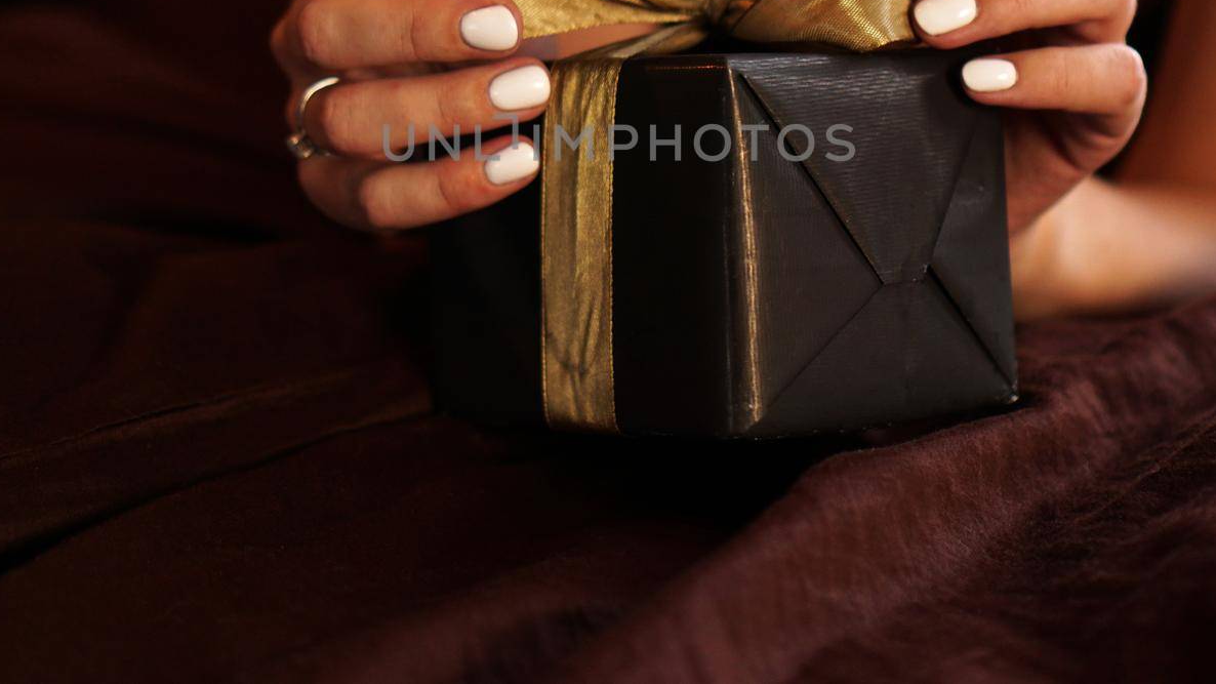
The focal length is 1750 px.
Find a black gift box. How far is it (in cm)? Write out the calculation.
Location: (762, 252)
Endpoints: (432, 322), (1003, 203)
Span in pixels = sqrt((1003 - 432)^2 + (322 - 203)^2) = 583 px
True span ≈ 14.0 cm
Depth = focal length * true span / span in pixels = 1750 * 14.0 / 583 = 42.0 cm
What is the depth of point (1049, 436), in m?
0.42
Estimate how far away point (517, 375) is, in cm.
44.5
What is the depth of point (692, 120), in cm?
41.0
